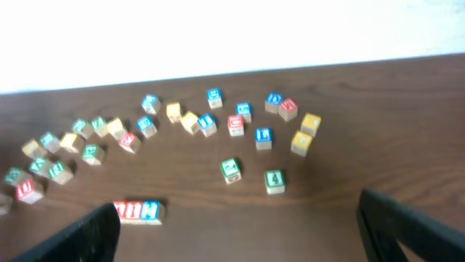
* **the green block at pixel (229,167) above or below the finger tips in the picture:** above
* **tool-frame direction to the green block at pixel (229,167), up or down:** down
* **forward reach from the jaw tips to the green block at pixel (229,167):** 29.2 centimeters
